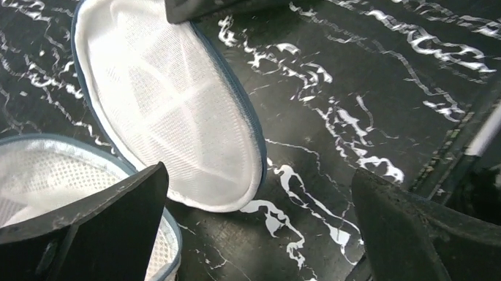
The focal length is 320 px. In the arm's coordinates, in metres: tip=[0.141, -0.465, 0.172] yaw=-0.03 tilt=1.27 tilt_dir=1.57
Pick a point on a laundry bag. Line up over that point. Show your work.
Laundry bag: pixel (34, 172)
Spot straight below the gripper: (275, 220)
Offset right in the image: about -0.196 m
Offset up in the image: about 0.030 m
Image right, in the arm's axes = (cos(yaw), sin(yaw)) = (cos(-0.03), sin(-0.03)) = (1.000, -0.030)
Image up, in the arm's axes = (-sin(yaw), cos(yaw)) = (0.030, 1.000)
Move = offset right * image right + offset up * image up = -0.196 * (1.000, -0.030) + 0.030 * (0.030, 1.000) = (-0.195, 0.036) m
Goal = tip + move = (0.141, -0.465) + (-0.195, 0.036) = (-0.054, -0.429) m
Length of the move = sqrt((-0.195)^2 + 0.036^2) = 0.198 m
Lined up to begin with (within 0.02 m)? 0.198 >= 0.02, so no
